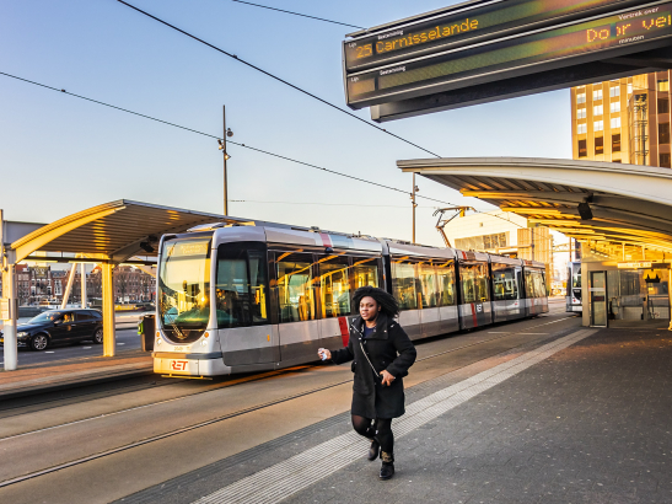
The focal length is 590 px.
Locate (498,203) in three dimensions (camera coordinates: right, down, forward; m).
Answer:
(3.41, -1.02, 12.67)

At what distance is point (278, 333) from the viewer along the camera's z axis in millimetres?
12099

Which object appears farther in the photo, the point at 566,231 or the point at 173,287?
the point at 566,231

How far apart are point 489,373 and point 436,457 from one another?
19.3ft

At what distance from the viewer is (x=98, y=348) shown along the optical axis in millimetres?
21386

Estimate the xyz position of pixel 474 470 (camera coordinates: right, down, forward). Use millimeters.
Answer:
(1317, 2079, 5703)

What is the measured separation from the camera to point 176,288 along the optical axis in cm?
1135

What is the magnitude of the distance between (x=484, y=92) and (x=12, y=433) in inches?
321

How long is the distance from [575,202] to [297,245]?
18.5ft

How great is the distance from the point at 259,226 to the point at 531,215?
6827 mm

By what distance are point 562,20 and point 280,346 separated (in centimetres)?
777

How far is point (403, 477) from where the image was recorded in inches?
217

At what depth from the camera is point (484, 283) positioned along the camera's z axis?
81.9 ft

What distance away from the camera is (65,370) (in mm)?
13308

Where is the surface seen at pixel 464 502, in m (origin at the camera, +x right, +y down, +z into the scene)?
(1.05, 2.05, 4.90)

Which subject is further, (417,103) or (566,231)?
(566,231)

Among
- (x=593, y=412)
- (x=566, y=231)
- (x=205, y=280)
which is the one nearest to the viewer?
(x=593, y=412)

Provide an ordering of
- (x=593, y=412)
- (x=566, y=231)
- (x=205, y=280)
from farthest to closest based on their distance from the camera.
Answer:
(x=566, y=231)
(x=205, y=280)
(x=593, y=412)

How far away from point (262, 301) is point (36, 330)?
13.4 meters

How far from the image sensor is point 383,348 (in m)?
5.32

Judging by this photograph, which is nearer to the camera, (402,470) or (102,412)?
(402,470)

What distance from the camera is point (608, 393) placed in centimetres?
943

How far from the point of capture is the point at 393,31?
861 cm
